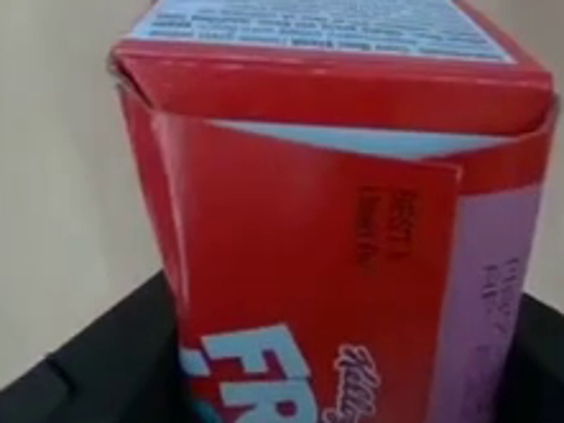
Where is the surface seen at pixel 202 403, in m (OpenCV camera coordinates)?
(-0.007, 0.018, 0.078)

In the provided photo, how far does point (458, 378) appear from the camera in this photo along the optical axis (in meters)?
0.077

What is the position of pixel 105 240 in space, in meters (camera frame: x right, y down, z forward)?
(-0.061, 0.010, 0.282)

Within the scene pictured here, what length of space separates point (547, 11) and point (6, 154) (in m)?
0.179

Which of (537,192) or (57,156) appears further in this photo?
(57,156)

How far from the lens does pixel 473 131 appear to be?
6.9 centimetres

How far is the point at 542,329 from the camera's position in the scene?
8.5 cm

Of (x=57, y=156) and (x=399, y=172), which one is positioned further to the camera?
(x=57, y=156)

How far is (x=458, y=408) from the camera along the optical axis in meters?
0.079

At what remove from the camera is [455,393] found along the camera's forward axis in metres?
0.078

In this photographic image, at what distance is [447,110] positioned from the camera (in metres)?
0.068

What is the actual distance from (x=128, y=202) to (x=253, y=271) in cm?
20.9

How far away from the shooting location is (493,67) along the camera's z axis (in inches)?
2.76

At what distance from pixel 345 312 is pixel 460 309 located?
0.010 meters

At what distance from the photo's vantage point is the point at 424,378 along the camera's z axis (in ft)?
0.252

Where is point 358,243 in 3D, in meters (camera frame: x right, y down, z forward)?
(0.006, 0.003, 0.072)

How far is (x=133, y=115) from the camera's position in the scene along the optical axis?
0.236 ft

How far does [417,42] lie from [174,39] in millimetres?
22

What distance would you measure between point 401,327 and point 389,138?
1.7cm

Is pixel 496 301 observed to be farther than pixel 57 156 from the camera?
No

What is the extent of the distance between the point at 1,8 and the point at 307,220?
221 mm
